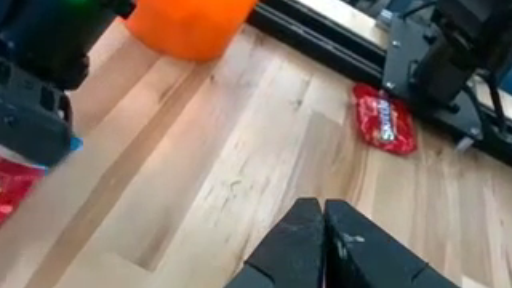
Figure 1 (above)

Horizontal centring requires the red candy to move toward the left.
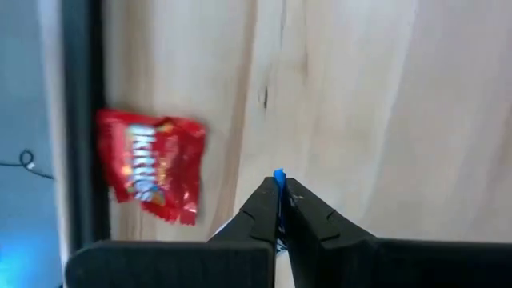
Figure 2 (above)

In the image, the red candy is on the left.
